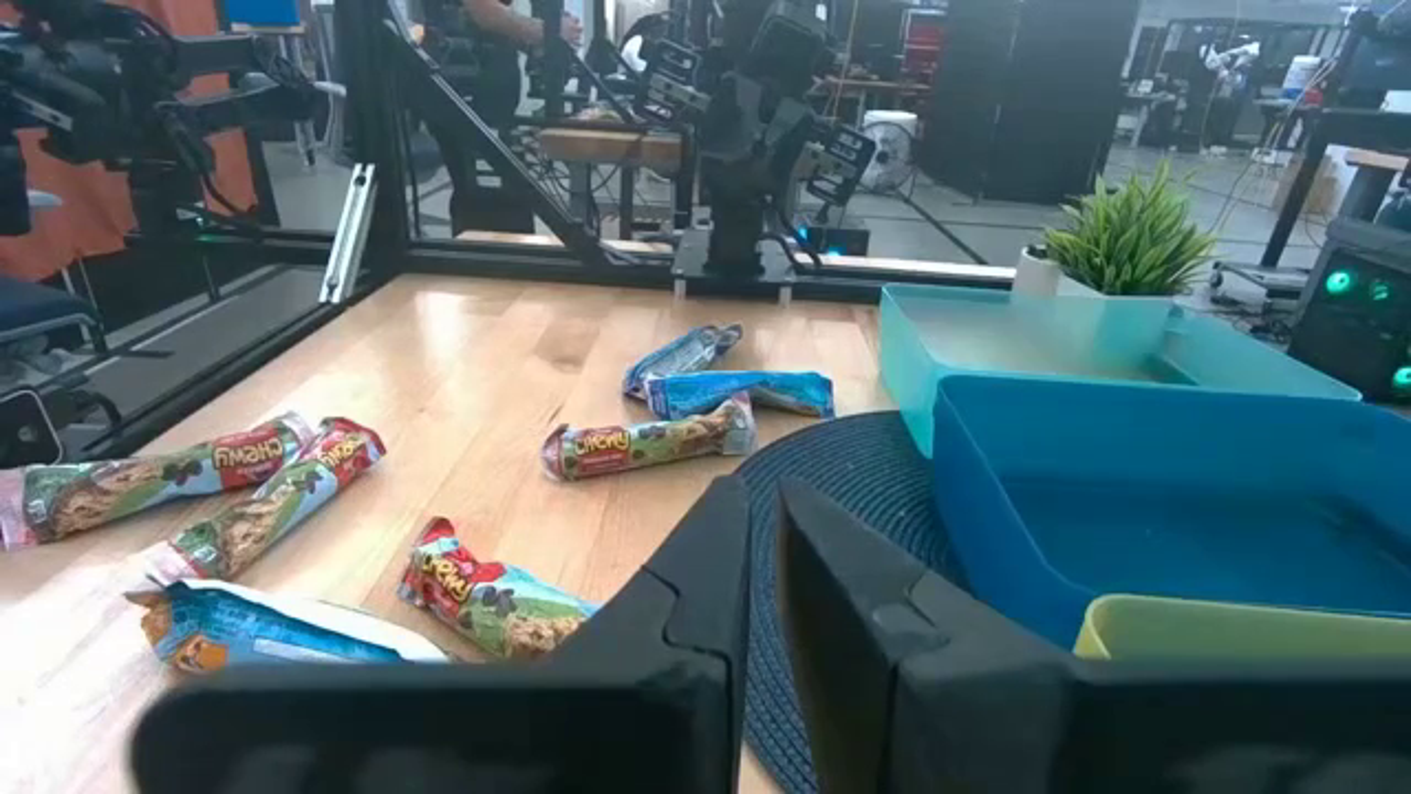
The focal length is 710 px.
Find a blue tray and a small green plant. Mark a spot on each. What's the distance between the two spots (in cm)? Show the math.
Blue tray: at (1125, 488), depth ≈ 43.8 cm
Small green plant: at (1129, 250), depth ≈ 58.2 cm
Gap in the image plane ≈ 19.9 cm
Depth gap = 58.2 − 43.8 = 14.4 cm
Distance = √(gap in the image plane² + depth gap²) = √(19.9² + 14.4²) = 24.6 cm
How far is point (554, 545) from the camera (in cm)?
36.4
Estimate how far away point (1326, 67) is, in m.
4.424
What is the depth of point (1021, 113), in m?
4.982
